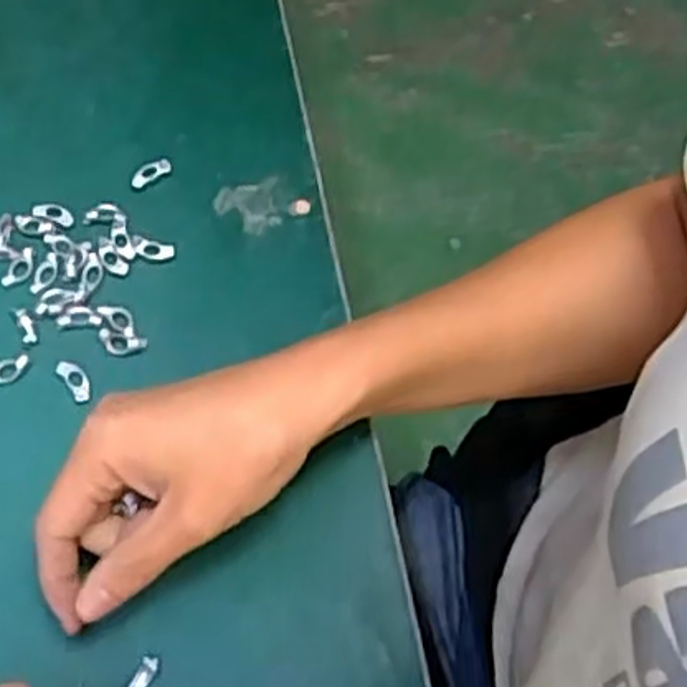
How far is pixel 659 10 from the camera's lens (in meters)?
1.558

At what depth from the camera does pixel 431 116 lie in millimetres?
1358

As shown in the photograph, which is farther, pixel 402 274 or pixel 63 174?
pixel 402 274

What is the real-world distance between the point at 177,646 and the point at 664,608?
0.198m

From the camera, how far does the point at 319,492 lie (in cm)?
41.7

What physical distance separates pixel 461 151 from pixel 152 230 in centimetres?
91.9

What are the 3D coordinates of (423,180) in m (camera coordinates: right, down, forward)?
(0.108, -0.222, 1.301)

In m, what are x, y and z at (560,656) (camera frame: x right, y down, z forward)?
(0.073, 0.103, 0.357)

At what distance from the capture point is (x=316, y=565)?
0.407m

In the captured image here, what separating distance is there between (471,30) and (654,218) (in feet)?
3.734

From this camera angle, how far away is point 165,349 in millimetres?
443

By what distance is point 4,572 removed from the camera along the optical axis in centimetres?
40.5

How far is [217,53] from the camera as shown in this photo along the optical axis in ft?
1.684

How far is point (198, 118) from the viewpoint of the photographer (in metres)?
0.495

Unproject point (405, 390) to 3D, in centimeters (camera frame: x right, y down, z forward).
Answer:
(2.4, 1.6, 38.5)

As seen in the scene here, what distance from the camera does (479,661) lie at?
0.514 meters

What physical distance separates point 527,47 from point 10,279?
1.194 meters

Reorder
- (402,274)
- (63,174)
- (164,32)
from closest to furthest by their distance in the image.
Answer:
1. (63,174)
2. (164,32)
3. (402,274)

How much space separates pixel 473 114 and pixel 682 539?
1176mm

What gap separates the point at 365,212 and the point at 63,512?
950mm

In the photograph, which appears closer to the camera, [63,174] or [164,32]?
[63,174]

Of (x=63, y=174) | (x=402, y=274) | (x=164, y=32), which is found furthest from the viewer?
(x=402, y=274)
